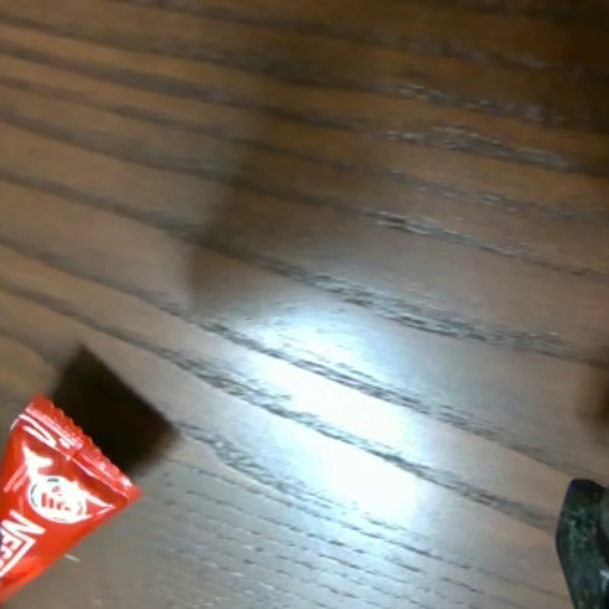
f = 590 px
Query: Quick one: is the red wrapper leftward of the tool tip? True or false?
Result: True.
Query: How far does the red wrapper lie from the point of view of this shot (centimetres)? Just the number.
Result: 13.9
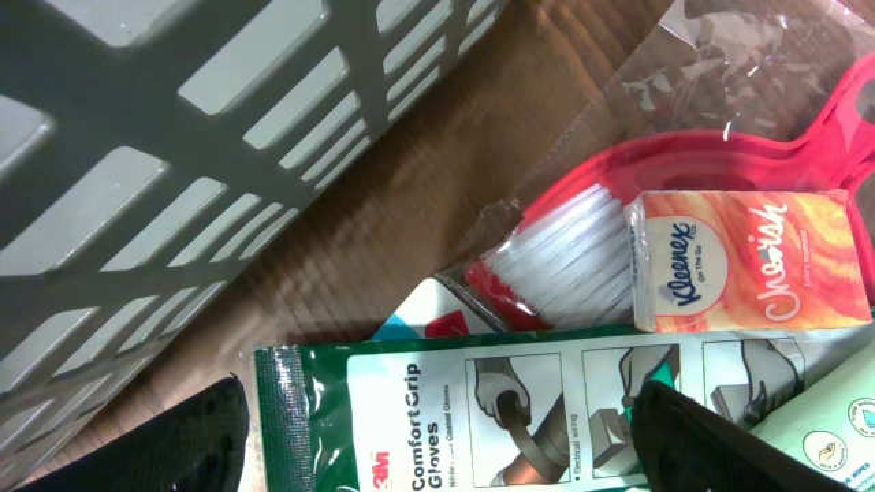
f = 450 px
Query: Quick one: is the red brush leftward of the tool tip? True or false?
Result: False.
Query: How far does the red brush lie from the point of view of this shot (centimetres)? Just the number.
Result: 20.2
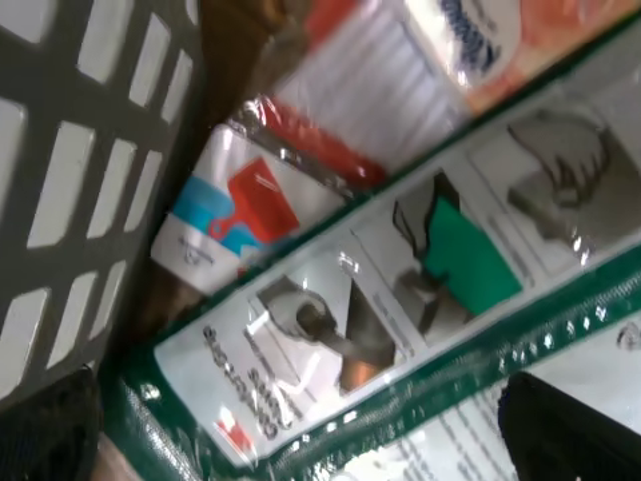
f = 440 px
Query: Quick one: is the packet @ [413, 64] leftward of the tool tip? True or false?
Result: False.
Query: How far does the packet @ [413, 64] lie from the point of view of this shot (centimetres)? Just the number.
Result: 16.2
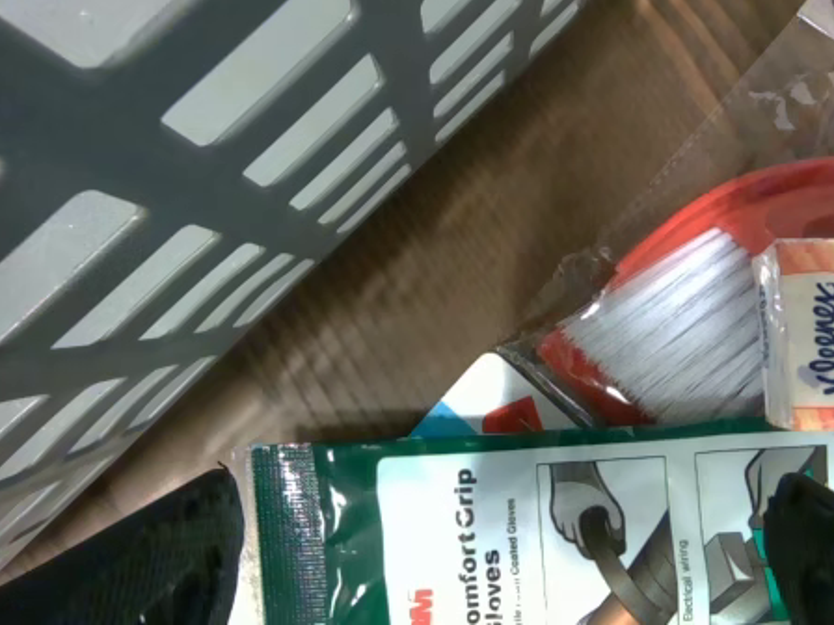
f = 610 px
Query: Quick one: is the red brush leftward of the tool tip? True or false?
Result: False.
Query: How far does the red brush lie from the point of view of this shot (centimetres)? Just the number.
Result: 20.4
